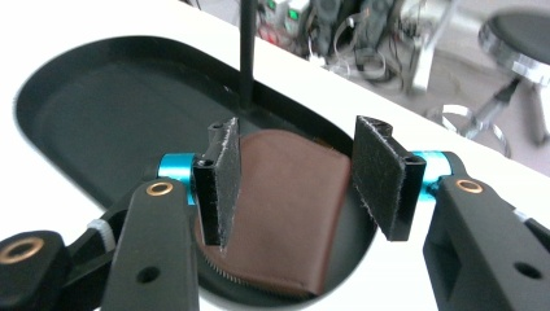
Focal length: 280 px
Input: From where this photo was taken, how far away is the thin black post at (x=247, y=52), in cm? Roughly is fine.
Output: 21 centimeters
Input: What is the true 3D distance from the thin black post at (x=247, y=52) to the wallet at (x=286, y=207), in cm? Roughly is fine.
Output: 12 centimeters
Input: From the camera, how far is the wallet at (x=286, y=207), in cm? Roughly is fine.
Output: 17 centimeters
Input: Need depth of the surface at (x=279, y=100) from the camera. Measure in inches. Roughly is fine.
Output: 9 inches
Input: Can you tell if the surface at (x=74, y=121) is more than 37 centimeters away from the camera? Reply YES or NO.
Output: NO
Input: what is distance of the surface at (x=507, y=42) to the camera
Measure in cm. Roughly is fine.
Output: 68 centimeters
